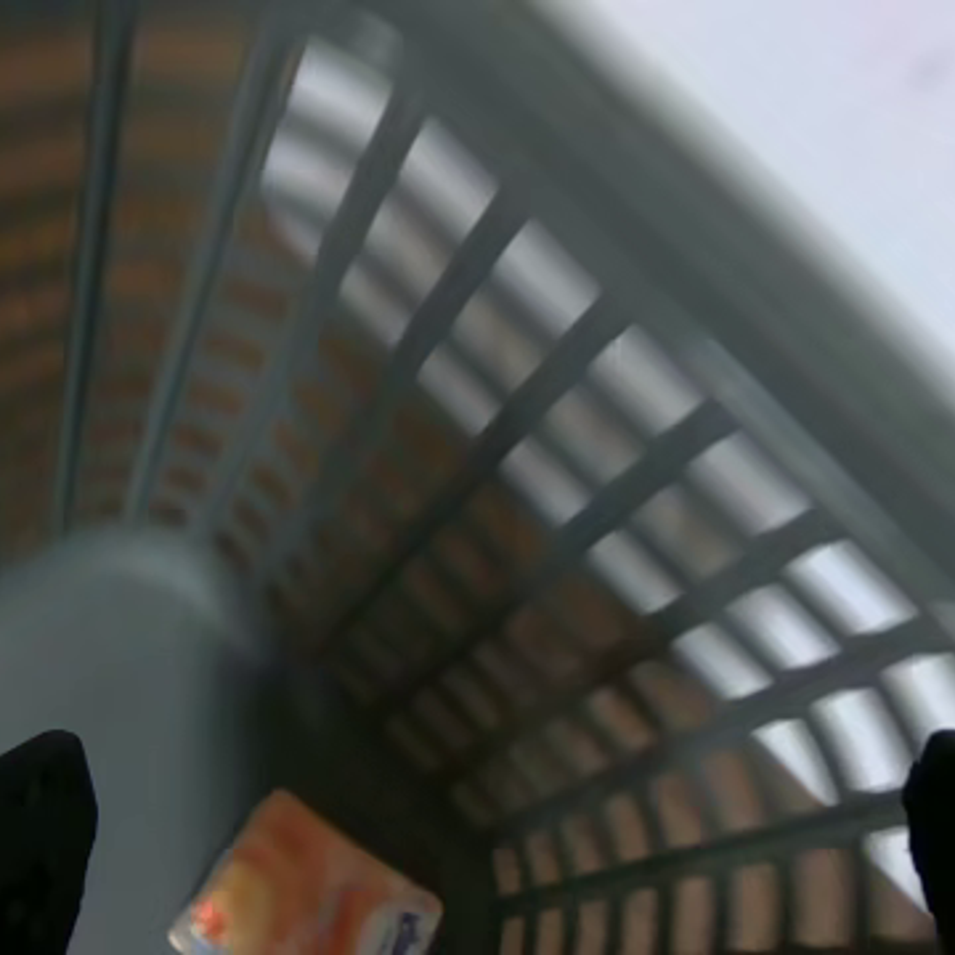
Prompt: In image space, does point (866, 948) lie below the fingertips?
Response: Yes

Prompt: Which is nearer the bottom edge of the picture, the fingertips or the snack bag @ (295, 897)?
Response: The snack bag @ (295, 897)

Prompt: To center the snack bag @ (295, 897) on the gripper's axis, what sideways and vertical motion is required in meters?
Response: Left 0.06 meters, down 0.17 meters

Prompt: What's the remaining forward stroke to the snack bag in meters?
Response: Approx. 0.12 meters

